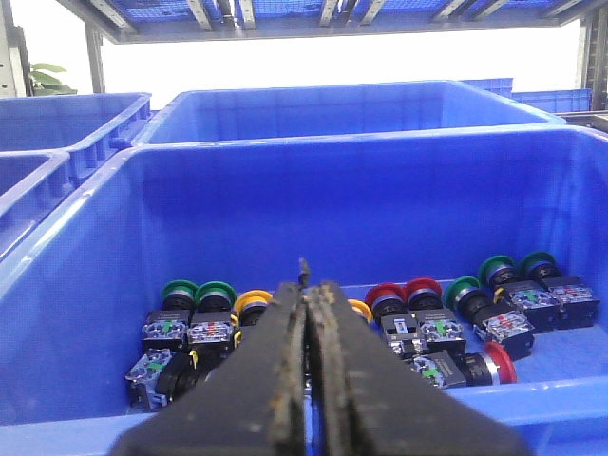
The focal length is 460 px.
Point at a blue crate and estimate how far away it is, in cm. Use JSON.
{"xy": [338, 109], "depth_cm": 73.7}
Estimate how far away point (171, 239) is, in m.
0.440
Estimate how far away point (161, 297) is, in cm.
43.0
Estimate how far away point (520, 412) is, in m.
0.153
